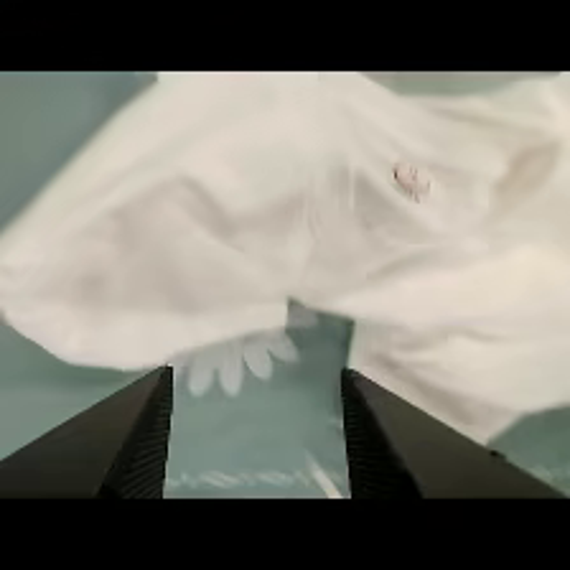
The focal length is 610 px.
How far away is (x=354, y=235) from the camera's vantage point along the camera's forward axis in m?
0.336

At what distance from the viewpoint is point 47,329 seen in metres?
0.283

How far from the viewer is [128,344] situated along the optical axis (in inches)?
11.67

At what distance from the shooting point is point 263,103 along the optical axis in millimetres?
309

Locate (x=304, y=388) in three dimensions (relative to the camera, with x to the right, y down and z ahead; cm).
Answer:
(2.2, 5.3, 34.6)

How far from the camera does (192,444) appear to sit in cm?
33.1

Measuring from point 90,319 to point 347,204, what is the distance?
147 millimetres

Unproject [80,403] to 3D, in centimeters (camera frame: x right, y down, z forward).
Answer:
(-9.2, 5.4, 30.2)

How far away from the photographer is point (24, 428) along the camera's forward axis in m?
0.294

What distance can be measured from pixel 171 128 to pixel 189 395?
0.448ft

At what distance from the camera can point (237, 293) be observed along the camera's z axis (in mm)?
316

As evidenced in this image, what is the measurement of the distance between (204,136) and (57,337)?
4.70 inches

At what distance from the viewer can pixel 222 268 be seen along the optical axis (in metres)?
0.310

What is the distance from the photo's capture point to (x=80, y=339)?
29.0 cm

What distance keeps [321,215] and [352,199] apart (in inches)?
0.75

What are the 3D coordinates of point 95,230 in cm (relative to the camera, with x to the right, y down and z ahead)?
(-8.0, -3.0, 28.6)

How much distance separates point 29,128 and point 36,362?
0.359 ft

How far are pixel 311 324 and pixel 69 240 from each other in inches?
5.38
